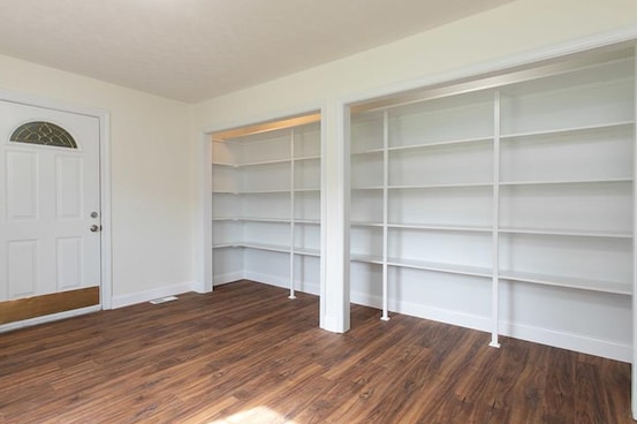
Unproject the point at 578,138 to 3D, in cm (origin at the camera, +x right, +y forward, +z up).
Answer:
(212, 274, 60)

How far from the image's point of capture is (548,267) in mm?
2910

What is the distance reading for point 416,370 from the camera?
246 cm

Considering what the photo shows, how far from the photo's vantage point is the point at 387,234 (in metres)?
3.73

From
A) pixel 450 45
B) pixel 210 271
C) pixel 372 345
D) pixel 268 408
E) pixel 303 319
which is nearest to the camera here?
pixel 268 408

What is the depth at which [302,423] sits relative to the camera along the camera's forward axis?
6.14ft

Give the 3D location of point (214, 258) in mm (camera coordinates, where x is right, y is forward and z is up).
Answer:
(-1540, 4941, -688)

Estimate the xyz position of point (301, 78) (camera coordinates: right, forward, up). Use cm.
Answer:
(-17, 329, 133)

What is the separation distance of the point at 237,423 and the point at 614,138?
10.9ft

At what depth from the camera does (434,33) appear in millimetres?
2498

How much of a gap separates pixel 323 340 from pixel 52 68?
3.72m

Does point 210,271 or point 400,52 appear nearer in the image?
point 400,52

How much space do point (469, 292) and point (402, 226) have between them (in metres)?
0.91

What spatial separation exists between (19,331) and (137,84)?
273 centimetres

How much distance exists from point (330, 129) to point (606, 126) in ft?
6.75

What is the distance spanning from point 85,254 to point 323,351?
277cm

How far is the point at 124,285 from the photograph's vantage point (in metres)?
3.90

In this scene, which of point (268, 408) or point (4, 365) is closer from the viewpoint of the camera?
point (268, 408)

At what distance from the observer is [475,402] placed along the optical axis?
6.80 ft

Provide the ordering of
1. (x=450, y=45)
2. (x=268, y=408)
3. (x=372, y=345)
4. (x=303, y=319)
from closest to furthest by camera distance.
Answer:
(x=268, y=408) < (x=450, y=45) < (x=372, y=345) < (x=303, y=319)

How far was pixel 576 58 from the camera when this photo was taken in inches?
81.6

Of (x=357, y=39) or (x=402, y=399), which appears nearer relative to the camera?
(x=402, y=399)

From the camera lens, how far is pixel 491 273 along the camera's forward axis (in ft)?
9.78
